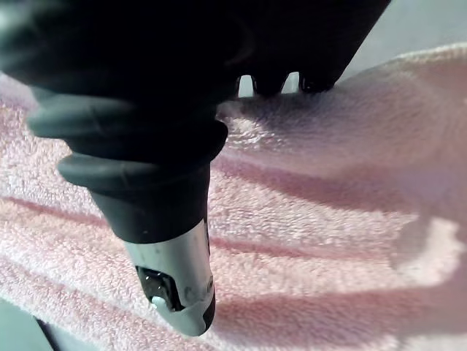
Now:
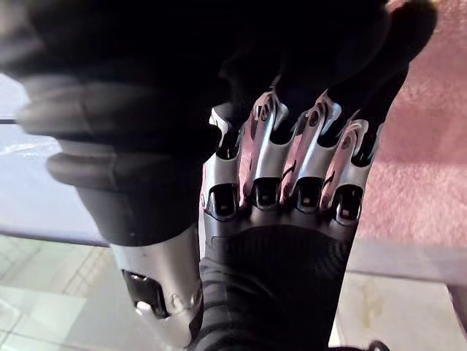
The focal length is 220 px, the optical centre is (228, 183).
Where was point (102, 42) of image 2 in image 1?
on the gripper
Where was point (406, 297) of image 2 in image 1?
out of view
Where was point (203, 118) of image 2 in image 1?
on the gripper
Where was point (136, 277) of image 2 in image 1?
on the gripper
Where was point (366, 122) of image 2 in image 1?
moved
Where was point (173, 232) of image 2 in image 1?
on the gripper
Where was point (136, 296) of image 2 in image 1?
on the gripper
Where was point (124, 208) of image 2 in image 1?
on the gripper
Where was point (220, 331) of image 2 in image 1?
out of view
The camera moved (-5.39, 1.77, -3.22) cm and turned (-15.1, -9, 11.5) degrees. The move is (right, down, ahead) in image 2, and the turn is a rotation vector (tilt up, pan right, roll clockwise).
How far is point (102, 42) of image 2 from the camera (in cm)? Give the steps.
Match in image 1: it moves with the camera, so can't triangulate
Estimated depth: about 3.7 cm
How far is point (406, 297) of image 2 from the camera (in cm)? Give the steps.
Match in image 1: out of view, so can't triangulate
Estimated depth: about 31.9 cm
